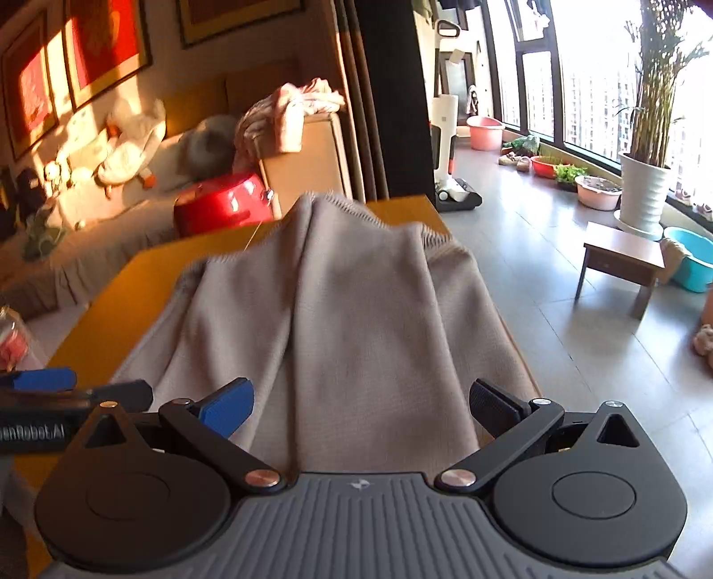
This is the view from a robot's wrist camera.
- estimated depth of the point at (450,142): 1.65 m
- depth excess of the point at (507,150) over the point at (176,96): 1.51 m
- distance the point at (450,142) to the point at (79,266): 1.94 m
- foreground pick, the point at (434,373) vs the point at (108,151): the point at (434,373)
- the point at (79,266)/the point at (483,72) farther from lens: the point at (483,72)
- line length the point at (434,373) to the point at (108,151): 2.21 m
